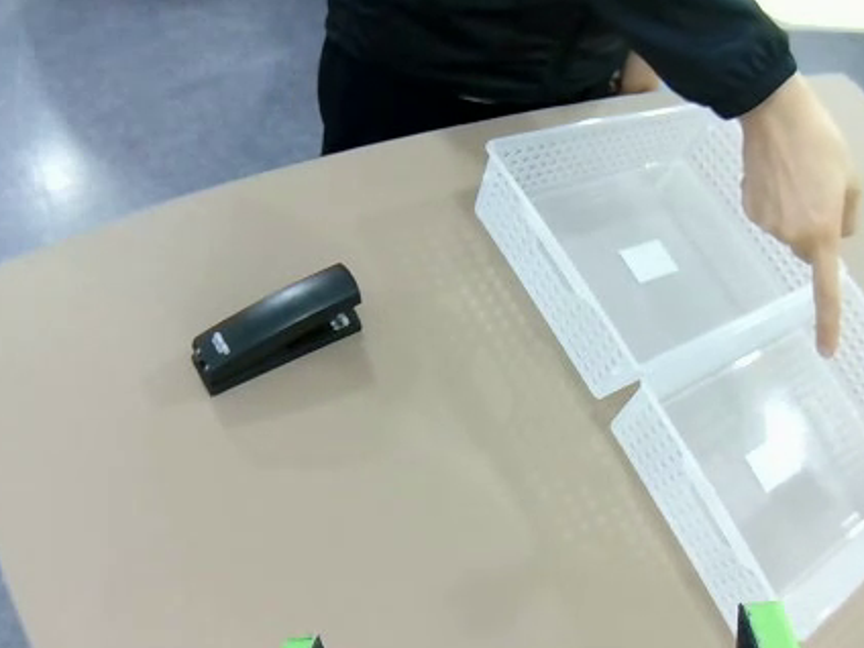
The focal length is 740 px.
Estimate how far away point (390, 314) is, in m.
0.541
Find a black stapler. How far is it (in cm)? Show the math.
Position in the image: (310, 314)
Edges: (194, 365), (360, 292)
Size in pixels = √((360 − 194)² + (365 − 292)²) = 181 px
Physical size ≈ 11.9 cm
Distance from the camera = focal length × physical size ÷ size in pixels = 740 × 11.9 ÷ 181 = 48.7 cm
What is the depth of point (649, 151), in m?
0.662
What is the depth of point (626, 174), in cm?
67.4
